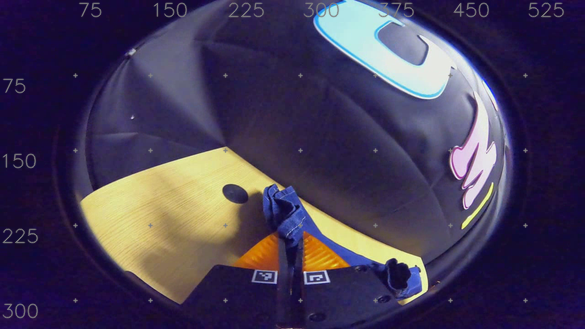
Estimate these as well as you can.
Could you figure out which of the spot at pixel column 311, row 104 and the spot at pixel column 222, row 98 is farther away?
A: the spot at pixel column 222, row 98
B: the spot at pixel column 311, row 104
A
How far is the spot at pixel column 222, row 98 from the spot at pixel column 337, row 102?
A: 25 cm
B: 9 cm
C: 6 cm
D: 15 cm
A
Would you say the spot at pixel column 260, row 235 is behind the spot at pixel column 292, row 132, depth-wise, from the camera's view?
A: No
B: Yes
A
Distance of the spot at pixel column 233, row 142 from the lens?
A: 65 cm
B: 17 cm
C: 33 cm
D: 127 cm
C
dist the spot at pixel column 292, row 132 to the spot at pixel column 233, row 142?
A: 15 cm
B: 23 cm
A
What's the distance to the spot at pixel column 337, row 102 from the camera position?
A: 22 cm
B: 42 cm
A
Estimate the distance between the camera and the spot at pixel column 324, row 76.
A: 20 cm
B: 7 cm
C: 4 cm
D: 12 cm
A
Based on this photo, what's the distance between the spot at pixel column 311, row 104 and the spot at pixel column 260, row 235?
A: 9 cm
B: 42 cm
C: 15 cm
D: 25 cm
D
